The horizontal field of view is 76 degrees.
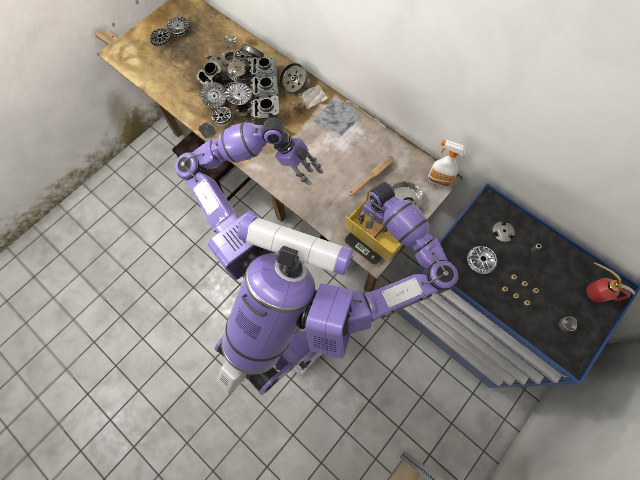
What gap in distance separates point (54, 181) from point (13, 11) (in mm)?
1025

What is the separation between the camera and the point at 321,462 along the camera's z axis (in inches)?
84.43

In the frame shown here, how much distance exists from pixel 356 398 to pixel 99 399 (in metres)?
1.420

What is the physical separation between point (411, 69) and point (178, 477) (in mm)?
2240

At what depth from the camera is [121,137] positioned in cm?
276.8

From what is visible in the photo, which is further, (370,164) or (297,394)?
(297,394)

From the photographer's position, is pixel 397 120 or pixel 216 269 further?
pixel 216 269

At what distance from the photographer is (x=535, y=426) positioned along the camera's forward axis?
6.790 feet

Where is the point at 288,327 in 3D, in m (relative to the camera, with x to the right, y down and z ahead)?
(-0.097, 0.268, 1.262)

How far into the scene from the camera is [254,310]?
1.181 metres

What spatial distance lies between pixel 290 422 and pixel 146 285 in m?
1.176

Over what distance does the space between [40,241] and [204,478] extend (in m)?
1.771

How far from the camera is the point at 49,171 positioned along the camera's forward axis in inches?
98.45

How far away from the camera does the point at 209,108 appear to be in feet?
6.485

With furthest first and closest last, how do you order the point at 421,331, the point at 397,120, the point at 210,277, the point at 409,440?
the point at 210,277 → the point at 421,331 → the point at 409,440 → the point at 397,120

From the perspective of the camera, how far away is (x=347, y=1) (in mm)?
1517

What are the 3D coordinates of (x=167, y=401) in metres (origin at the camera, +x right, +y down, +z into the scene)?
(-0.840, 0.889, 2.266)

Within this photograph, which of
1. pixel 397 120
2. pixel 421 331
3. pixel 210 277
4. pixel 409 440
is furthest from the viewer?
pixel 210 277

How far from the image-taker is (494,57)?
127.0cm

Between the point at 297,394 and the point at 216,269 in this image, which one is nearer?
the point at 297,394

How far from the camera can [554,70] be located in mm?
1169

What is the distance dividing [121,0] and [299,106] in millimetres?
1179

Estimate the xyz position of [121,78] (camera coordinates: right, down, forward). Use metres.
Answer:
(-1.198, -0.974, 2.484)
